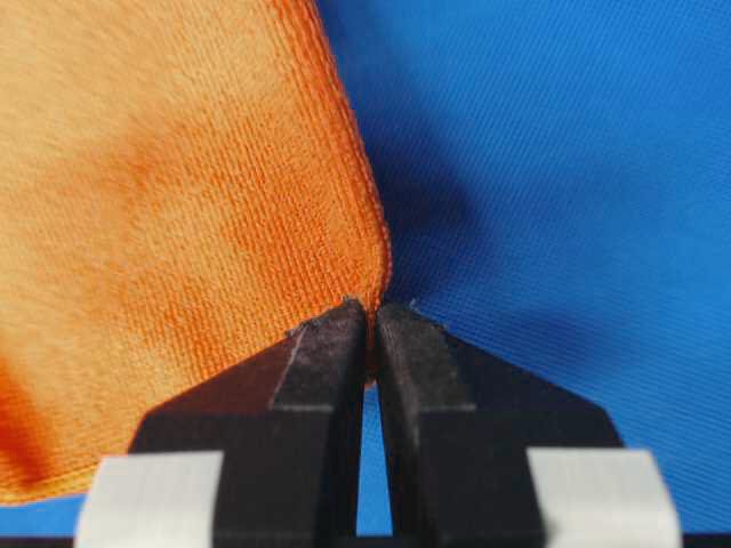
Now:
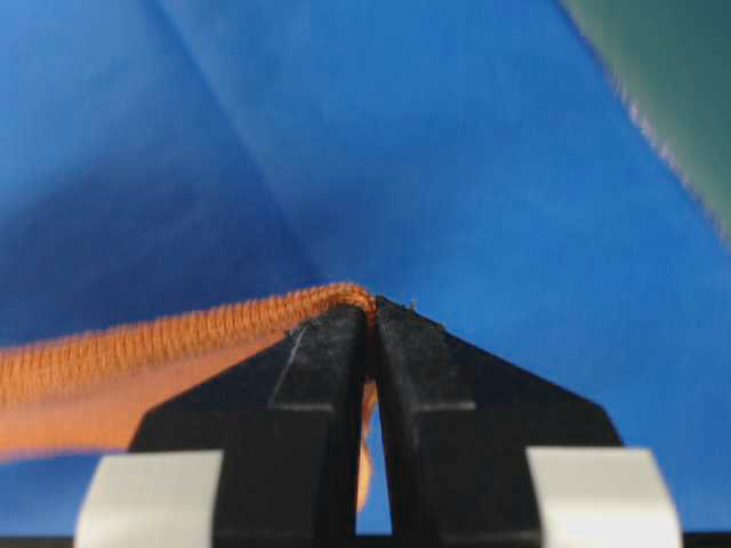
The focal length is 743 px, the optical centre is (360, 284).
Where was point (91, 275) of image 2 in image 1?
out of view
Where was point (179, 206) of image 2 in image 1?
out of view
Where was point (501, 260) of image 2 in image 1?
out of view
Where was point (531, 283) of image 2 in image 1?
out of view
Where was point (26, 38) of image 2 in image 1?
out of view
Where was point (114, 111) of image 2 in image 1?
out of view
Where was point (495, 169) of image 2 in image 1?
out of view
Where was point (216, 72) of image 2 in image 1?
out of view
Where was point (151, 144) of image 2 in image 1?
out of view
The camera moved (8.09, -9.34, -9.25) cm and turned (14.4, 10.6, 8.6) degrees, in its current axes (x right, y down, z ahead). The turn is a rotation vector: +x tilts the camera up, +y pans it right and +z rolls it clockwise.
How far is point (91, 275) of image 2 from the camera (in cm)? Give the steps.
Match in image 1: out of view, so can't triangulate
Depth ≈ 31.8 cm
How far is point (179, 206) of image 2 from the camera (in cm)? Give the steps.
Match in image 1: out of view, so can't triangulate
Depth ≈ 32.7 cm
